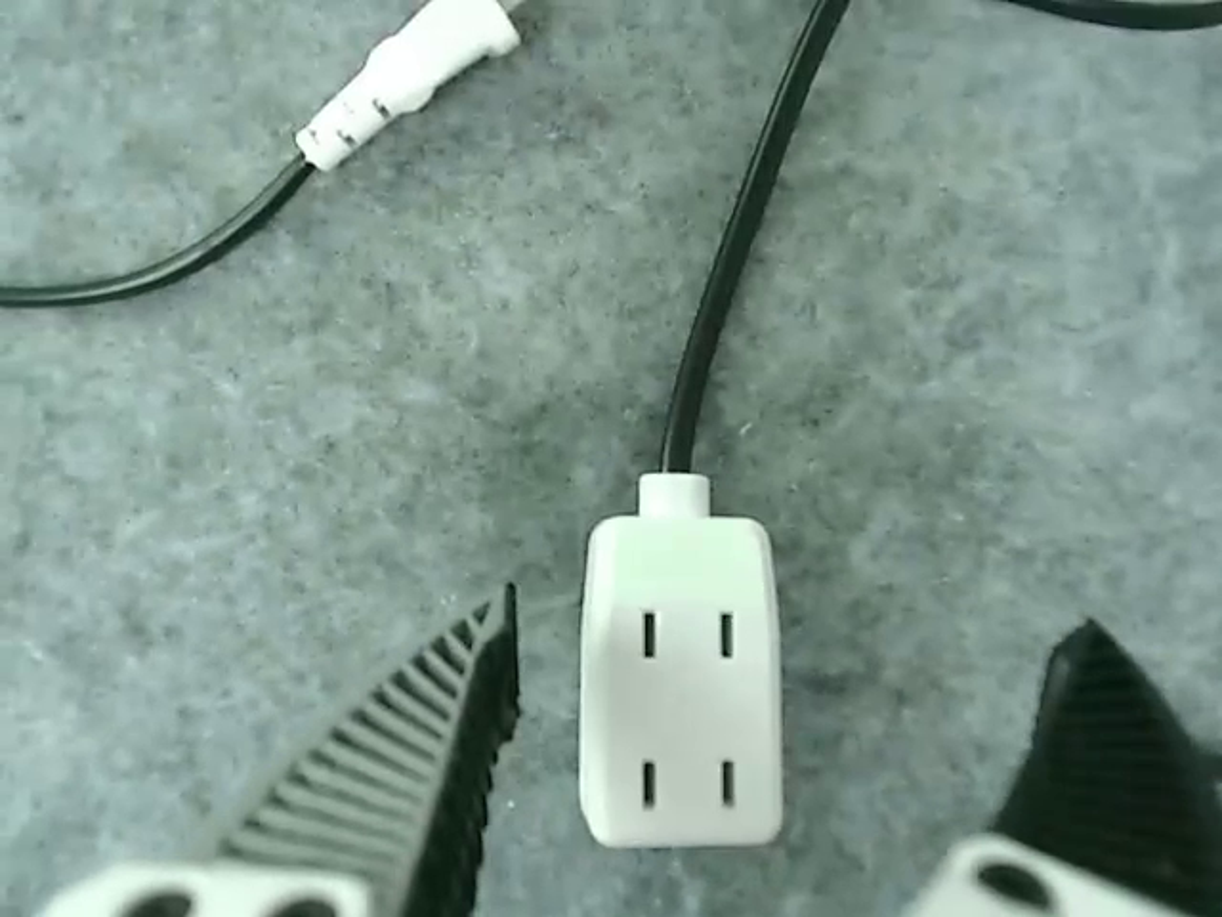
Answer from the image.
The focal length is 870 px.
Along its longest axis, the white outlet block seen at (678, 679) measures 5.2 cm.
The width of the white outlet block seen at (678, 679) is 2.8 cm.
